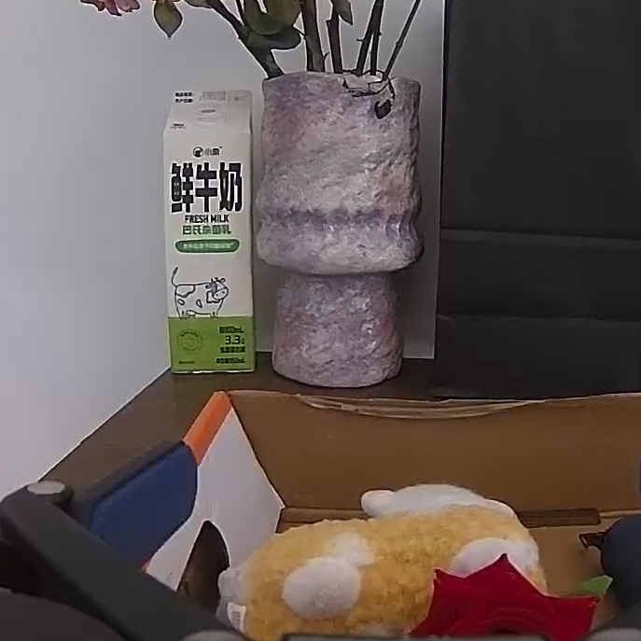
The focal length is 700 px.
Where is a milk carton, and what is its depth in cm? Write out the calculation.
Position in the image: (210, 164)
Endpoints: (208, 92), (212, 372)
Size in pixels = √((212 − 208)² + (372 − 92)²) = 280 px
True size ≈ 23.2 cm
Distance from the camera = focal length × true size ÷ size in pixels = 700 × 23.2 ÷ 280 = 58.0 cm
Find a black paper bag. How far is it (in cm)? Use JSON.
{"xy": [604, 114], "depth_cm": 49.8}
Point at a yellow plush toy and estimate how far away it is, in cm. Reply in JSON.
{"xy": [329, 578], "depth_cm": 18.8}
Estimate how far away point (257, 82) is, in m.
0.611
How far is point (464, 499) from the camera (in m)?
0.266
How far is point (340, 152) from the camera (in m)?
0.496
